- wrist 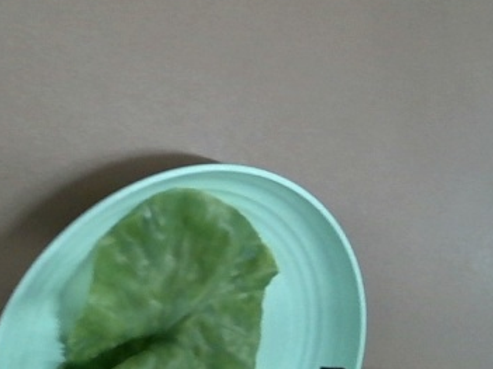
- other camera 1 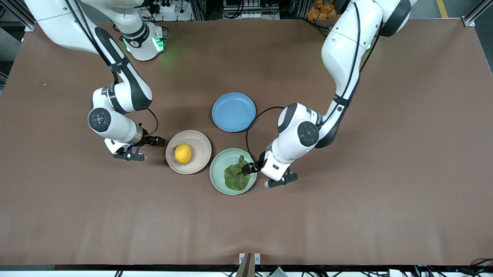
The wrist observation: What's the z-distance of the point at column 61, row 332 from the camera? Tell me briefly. Looks like 22.3 cm.
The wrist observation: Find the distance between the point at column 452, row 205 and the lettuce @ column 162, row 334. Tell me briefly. Roughly 23.4 cm in a straight line.
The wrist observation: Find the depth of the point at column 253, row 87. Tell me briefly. I'd say 27.7 cm.
